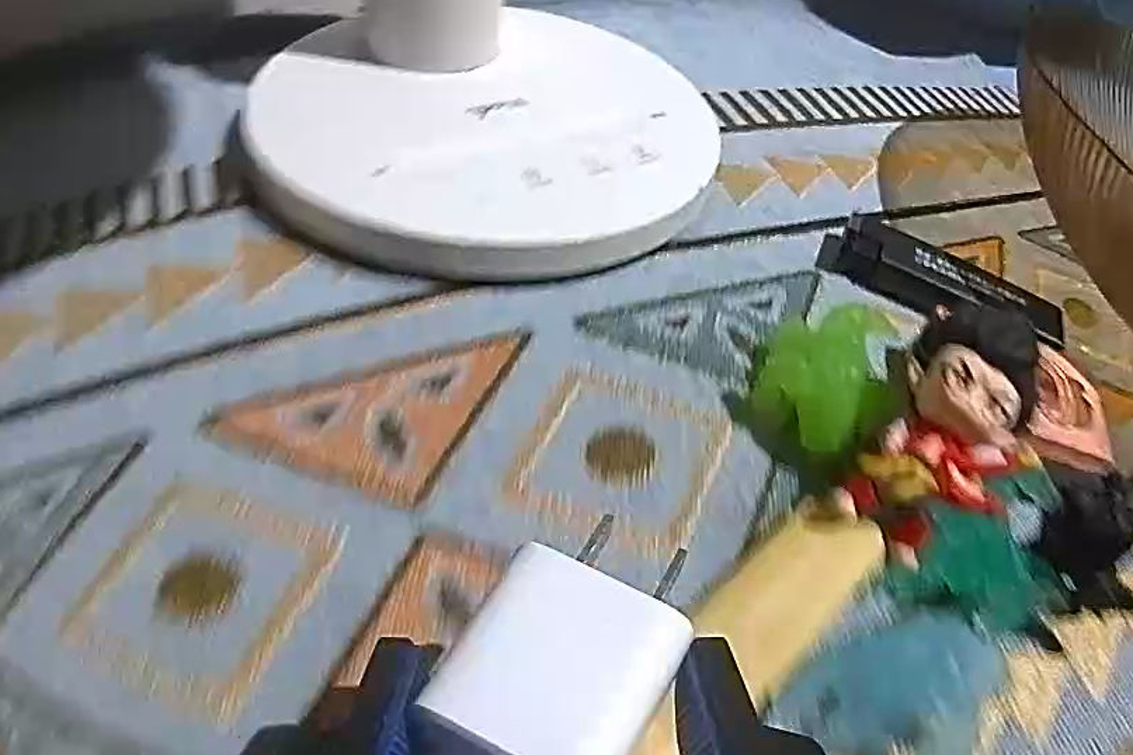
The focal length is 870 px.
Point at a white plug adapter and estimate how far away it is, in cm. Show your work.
Position in the image: (555, 698)
Endpoints: (458, 641), (639, 741)
Size in the image = √((639 − 458)² + (741 − 641)²) = 207 px
Real size ≈ 2.6 cm
Distance = focal length × real size / size in the image = 870 × 2.6 / 207 = 10.9 cm
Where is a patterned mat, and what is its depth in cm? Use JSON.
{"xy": [21, 486], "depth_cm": 17.2}
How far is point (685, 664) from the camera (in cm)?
11.2
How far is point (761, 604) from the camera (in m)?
0.165
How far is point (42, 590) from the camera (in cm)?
15.8
